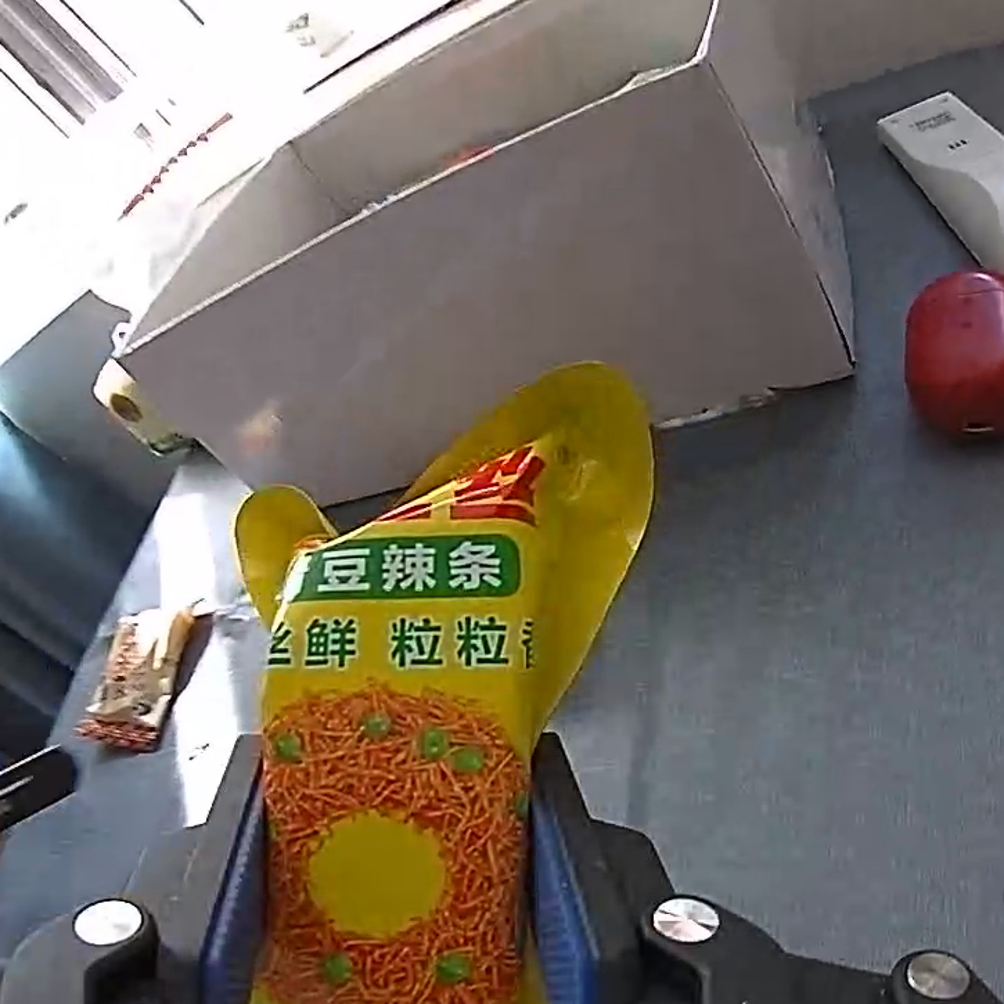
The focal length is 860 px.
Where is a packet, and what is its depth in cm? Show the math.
Position in the image: (141, 673)
Opposite edges: (112, 747), (165, 610)
Apparent size = √((165 - 112)² + (747 - 610)²) = 147 px
Physical size ≈ 7.3 cm
Depth = focal length × physical size / apparent size = 860 × 7.3 / 147 = 42.7 cm
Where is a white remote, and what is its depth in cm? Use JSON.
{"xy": [989, 190], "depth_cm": 21.8}
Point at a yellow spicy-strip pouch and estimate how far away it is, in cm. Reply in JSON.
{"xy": [427, 734], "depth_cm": 10.4}
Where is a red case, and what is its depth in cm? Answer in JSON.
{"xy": [974, 351], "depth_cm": 19.6}
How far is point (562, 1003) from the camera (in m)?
0.075
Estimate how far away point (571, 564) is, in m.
0.124
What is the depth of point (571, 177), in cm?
22.9
